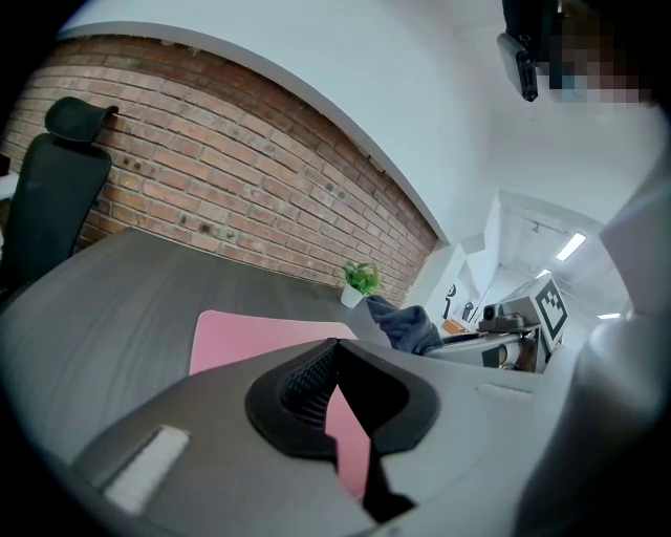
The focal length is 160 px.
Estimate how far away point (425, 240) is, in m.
1.198
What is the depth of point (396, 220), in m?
0.943
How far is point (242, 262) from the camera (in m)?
0.593
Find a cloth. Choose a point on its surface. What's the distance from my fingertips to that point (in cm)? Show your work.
Where the fingertips would meet: at (348, 335), depth ≈ 11.0 cm
Cloth: at (408, 325), depth ≈ 14.3 cm
Forward = object depth - fingertip depth = 14.3 - 11.0 = 3.3 cm
Right of the fingertips ≈ 6.2 cm
Down from the fingertips ≈ 0.8 cm
Straight-line distance = √(forward² + right² + down²) = √(3.3² + 6.2² + 0.8²) = 7.1 cm
